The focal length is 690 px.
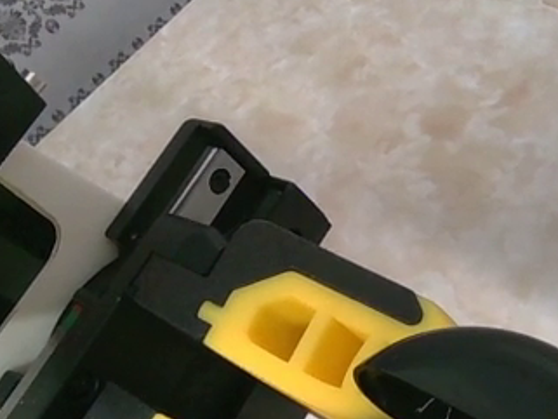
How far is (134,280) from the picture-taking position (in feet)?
0.471

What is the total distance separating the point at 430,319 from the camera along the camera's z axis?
0.113 m

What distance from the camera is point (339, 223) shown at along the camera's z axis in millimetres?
491

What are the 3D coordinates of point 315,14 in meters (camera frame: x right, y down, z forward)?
(0.035, -0.180, 0.638)

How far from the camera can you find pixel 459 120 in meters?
0.499

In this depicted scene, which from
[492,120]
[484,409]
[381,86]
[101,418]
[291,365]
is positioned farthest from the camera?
[381,86]

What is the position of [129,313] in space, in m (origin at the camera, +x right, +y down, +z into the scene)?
(-0.029, 0.021, 0.140)

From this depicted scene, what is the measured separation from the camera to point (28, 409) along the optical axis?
138 mm

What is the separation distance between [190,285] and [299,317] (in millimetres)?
25

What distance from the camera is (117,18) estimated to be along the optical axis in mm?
772

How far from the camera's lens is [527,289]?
0.403 meters

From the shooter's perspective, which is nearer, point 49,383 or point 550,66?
point 49,383

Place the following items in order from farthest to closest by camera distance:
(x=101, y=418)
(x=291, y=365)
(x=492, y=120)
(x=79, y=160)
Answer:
(x=79, y=160) → (x=492, y=120) → (x=101, y=418) → (x=291, y=365)

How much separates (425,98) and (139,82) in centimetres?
29.8

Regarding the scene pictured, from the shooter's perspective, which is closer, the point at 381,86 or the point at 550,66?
the point at 550,66

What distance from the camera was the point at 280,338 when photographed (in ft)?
0.401

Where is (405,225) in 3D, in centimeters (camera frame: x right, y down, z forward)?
(8.8, 1.1, 46.6)

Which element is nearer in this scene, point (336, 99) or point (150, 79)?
point (336, 99)

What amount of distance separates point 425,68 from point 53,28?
1.321 ft

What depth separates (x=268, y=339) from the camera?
0.399 feet

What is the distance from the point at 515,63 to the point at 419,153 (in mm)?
105

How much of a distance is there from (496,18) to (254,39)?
22.8 centimetres
